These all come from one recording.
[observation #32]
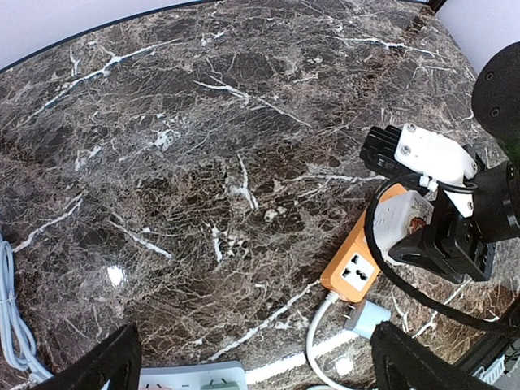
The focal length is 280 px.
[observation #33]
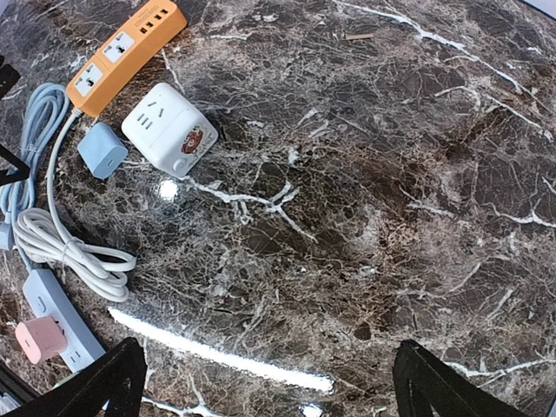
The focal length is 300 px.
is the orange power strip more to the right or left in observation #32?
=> Right.
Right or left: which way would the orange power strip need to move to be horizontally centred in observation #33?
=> Right.
